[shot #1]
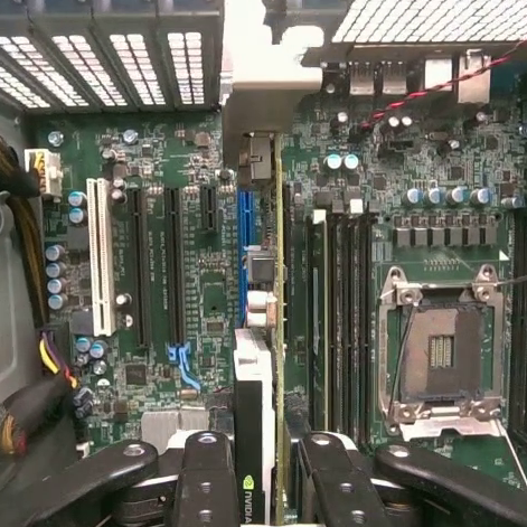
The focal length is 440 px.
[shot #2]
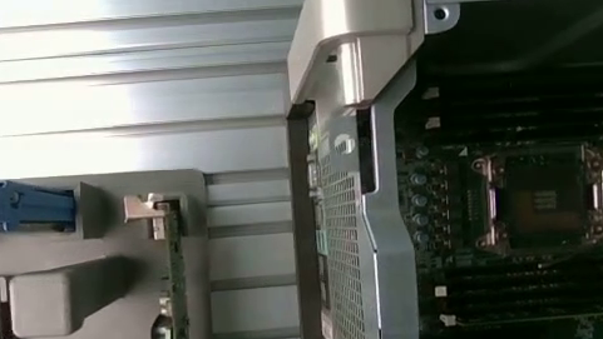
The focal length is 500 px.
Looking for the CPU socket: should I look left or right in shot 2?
Right
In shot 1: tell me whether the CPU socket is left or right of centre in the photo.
Right
